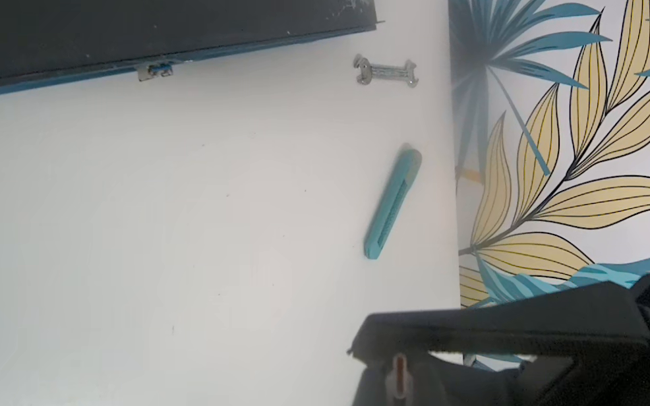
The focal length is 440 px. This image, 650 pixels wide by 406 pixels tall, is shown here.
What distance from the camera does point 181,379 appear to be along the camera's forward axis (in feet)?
0.975

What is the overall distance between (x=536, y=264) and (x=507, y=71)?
29.3cm

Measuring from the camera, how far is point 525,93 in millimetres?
647

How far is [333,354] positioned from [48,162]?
0.915 ft

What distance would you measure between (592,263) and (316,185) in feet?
1.573

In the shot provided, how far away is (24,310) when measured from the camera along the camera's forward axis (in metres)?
0.229

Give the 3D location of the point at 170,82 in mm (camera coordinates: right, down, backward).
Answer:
(-90, -70, -277)

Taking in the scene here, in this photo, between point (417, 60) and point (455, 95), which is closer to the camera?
point (417, 60)

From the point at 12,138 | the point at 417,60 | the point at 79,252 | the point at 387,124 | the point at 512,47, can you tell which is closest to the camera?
the point at 12,138

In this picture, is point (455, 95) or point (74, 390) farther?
point (455, 95)

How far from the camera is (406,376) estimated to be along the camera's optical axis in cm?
9.3

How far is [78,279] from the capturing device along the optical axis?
0.807 ft

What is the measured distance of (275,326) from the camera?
361 millimetres

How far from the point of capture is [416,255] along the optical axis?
570 millimetres

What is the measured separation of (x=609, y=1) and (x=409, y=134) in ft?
1.183

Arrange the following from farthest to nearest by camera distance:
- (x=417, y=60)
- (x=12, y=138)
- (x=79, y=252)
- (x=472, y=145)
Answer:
(x=472, y=145)
(x=417, y=60)
(x=79, y=252)
(x=12, y=138)

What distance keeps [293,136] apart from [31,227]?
7.30 inches

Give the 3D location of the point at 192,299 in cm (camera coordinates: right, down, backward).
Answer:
(-7.7, 5.2, -30.0)

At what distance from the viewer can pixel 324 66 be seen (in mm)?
400

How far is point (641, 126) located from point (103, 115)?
646mm

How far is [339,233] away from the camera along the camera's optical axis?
427 mm

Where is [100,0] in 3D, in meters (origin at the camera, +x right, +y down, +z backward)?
(-0.094, -0.082, -0.197)

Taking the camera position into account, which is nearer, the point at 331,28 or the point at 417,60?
the point at 331,28
